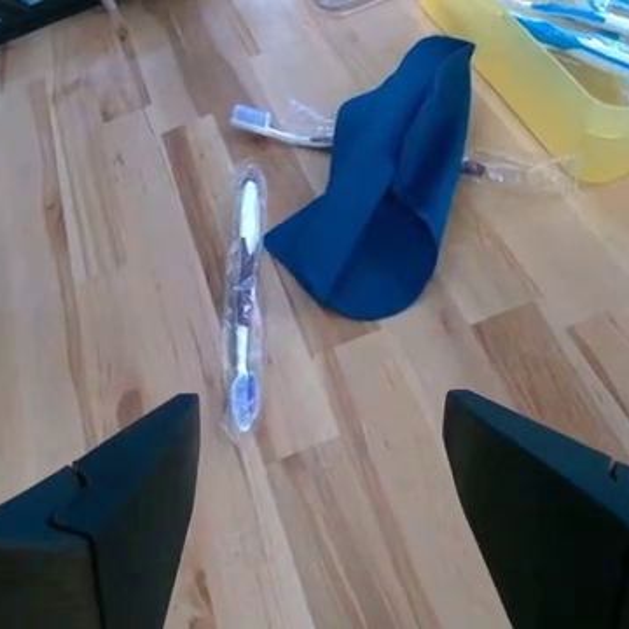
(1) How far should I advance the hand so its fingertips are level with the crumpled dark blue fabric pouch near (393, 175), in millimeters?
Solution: 259 mm
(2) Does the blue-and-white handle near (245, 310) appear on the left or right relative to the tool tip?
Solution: Left
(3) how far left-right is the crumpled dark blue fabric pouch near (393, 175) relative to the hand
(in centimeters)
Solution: 6.0 cm right
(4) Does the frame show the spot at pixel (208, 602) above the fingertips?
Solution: No
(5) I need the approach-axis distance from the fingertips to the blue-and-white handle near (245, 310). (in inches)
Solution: 8.9 in
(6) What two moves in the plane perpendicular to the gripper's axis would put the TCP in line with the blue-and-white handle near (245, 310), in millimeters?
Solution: 31 mm left and 62 mm down
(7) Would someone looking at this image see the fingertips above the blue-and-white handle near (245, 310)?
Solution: No
